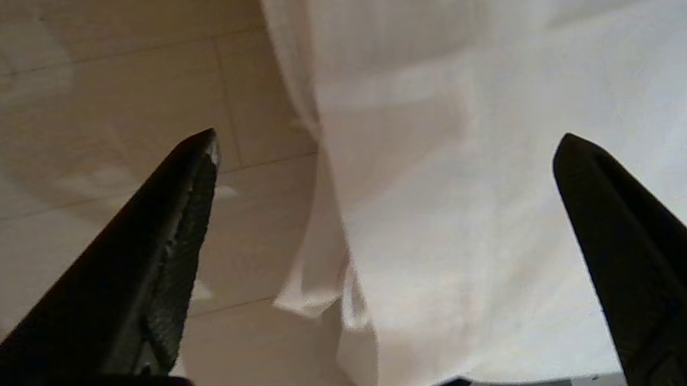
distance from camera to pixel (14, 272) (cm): 65.7
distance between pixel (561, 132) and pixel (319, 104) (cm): 7.3
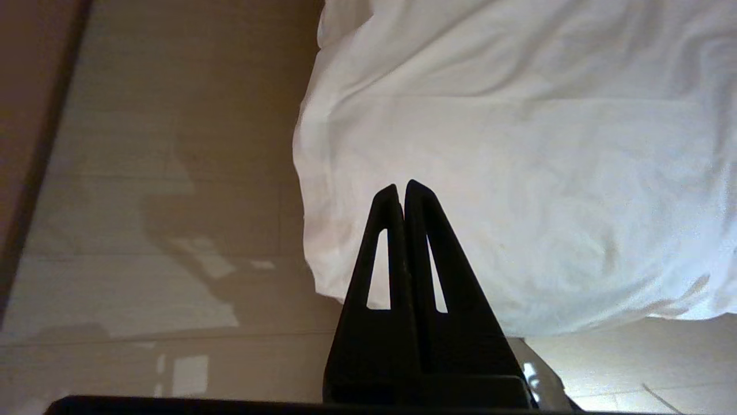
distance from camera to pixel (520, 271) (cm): 50.4
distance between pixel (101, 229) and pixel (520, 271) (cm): 88.7
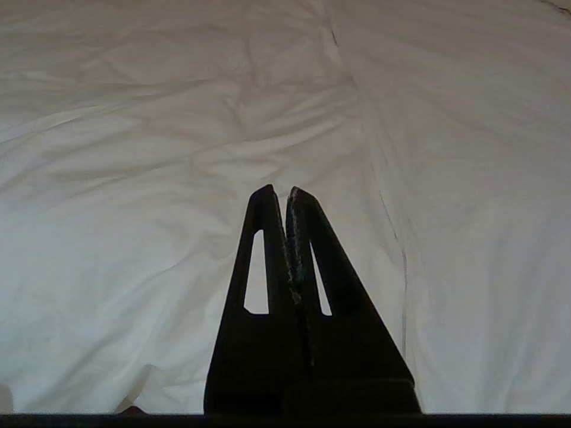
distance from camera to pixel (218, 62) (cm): 67.5
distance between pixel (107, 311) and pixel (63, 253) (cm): 7.4
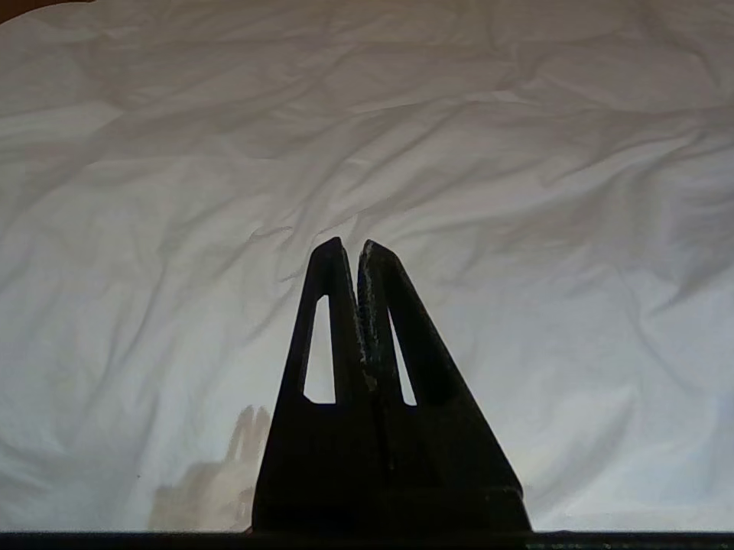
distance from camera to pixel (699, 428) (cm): 38.5
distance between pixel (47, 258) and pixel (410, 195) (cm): 33.4
